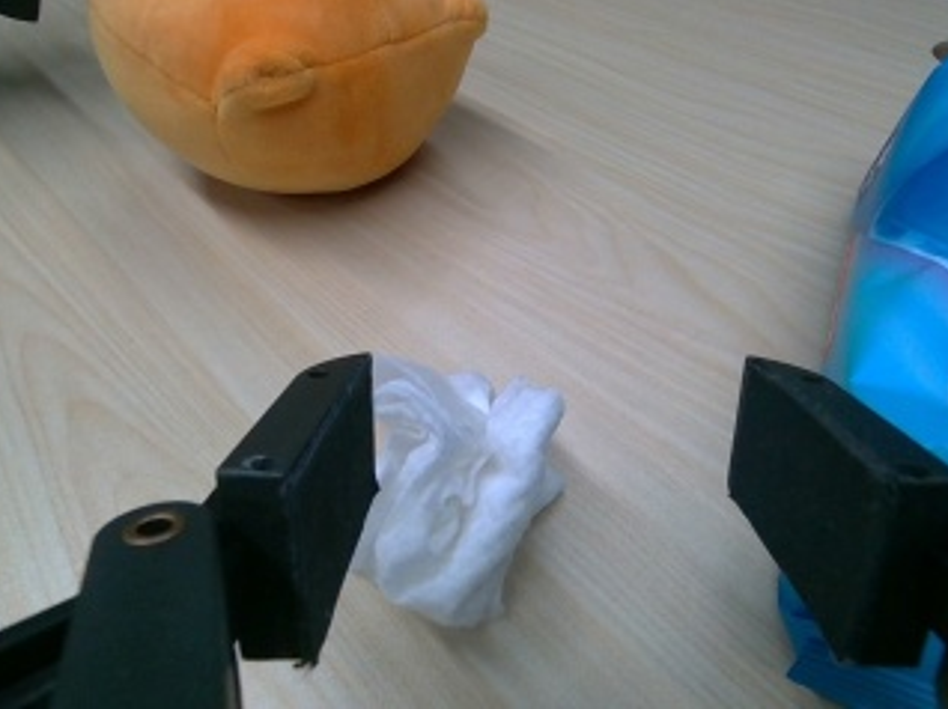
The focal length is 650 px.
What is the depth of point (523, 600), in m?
0.15
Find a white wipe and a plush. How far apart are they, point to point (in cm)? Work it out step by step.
White wipe: at (466, 478), depth ≈ 14.6 cm
Plush: at (293, 87), depth ≈ 21.0 cm
Difference in the image plane ≈ 12.9 cm
Depth difference = 21.0 − 14.6 = 6.4 cm
Distance = √(difference in the image plane² + depth difference²) = √(12.9² + 6.4²) = 14.4 cm
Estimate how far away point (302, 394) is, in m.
0.09
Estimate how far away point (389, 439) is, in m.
0.14
